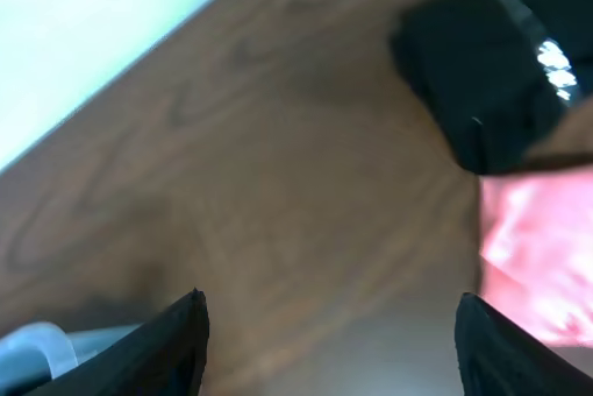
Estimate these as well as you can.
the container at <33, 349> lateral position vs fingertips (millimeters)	193 to the left
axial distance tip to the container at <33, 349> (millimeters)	101
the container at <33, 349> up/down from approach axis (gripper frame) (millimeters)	125 down
